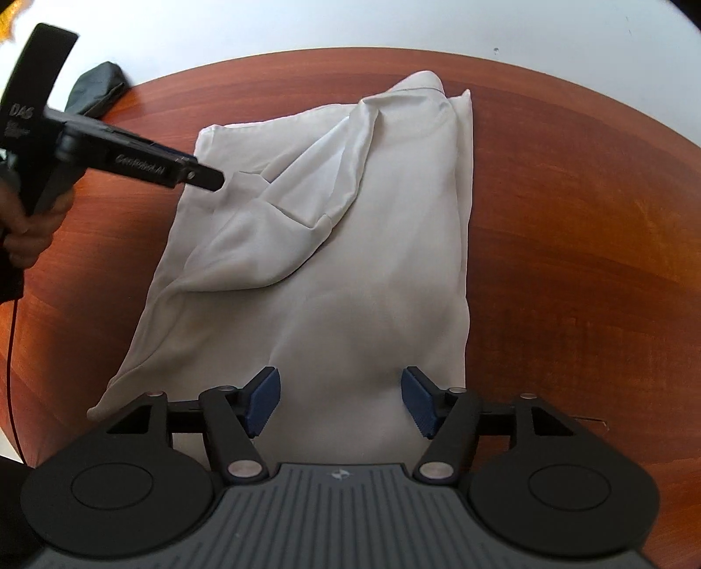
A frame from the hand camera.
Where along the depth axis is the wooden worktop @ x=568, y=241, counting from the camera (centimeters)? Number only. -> 22.4
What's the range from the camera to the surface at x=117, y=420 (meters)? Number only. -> 0.069
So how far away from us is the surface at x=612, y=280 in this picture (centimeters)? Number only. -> 20.4
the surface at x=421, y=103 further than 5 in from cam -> yes
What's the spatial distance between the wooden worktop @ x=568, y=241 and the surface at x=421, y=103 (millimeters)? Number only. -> 169
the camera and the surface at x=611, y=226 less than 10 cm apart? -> no
